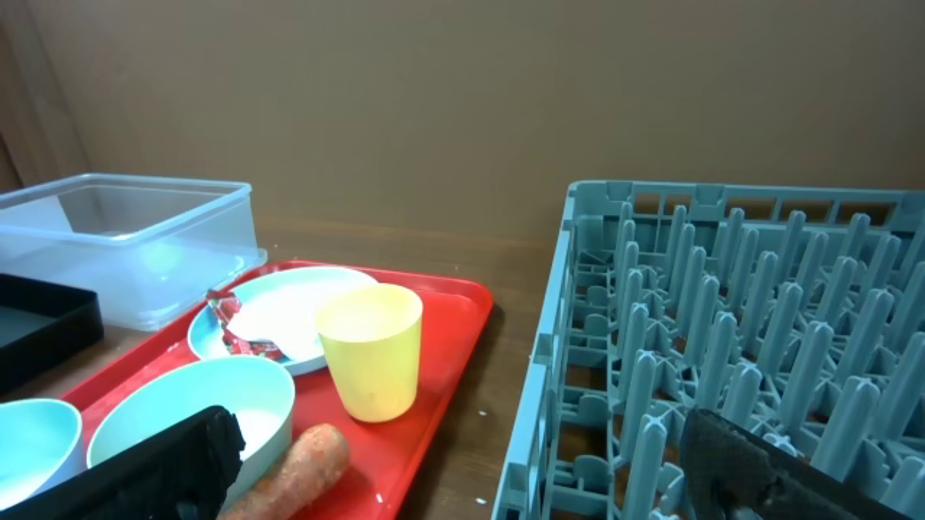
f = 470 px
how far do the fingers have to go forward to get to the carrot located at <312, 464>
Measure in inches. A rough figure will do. 5
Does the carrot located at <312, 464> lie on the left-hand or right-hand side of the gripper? left
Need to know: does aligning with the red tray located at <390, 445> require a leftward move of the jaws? yes
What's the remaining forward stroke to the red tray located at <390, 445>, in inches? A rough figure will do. 7
